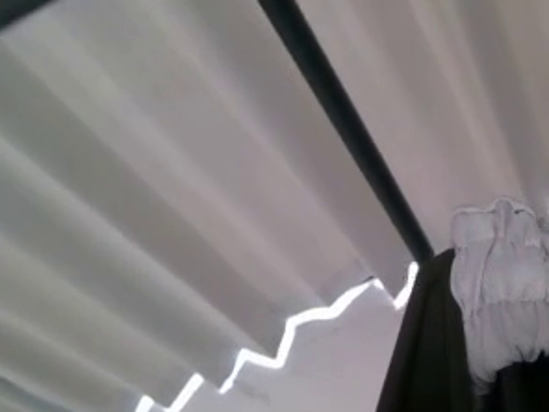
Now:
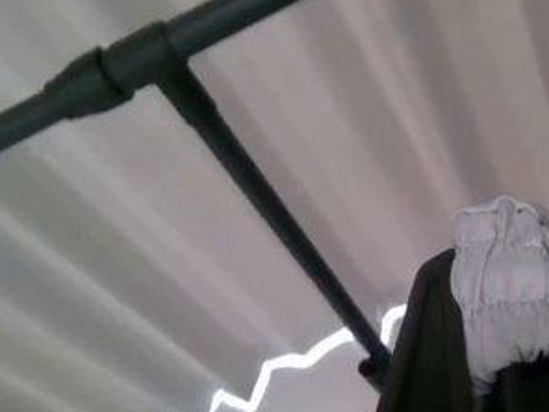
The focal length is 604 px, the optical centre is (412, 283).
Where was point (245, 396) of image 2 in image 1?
[271, 352]
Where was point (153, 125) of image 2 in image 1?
[175, 56]
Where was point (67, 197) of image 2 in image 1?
[87, 137]
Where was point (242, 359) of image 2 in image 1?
[266, 312]
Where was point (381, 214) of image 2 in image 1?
[411, 157]
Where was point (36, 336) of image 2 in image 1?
[57, 286]
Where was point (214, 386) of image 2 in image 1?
[238, 344]
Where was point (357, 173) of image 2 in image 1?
[387, 112]
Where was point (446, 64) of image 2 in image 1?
out of view
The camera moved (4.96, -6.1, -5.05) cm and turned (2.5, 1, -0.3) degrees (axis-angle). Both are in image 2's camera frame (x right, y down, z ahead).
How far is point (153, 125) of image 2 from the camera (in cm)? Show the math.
In image 1: (175, 56)
Lens distortion: small
Without the rotation = (175, 56) rotated by (-2.5, -1, 0.3) degrees = (168, 83)
Disparity in y = 83 - 125 = -42 px
Pixels from centre = 83 - 283 = -200 px
Depth = (focal length × move down - pixels from centre × move ahead) / disparity = (604 × (-6.1) - (-200) × (-5.05)) / (-42) = (-3684.4 - 1010) / (-42) = -4694.4 / (-42) = 111.8 cm
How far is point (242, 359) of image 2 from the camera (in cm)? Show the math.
In image 1: (266, 312)
Lens distortion: small
Without the rotation = (266, 312) rotated by (-2.5, -1, 0.3) degrees = (254, 338)
Disparity in y = 338 - 359 = -21 px
Pixels from centre = 338 - 283 = 55 px
Depth = (focal length × move down - pixels from centre × move ahead) / disparity = (604 × (-6.1) - 55 × (-5.05)) / (-21) = (-3684.4 - (-277.75)) / (-21) = -3406.65 / (-21) = 162.2 cm
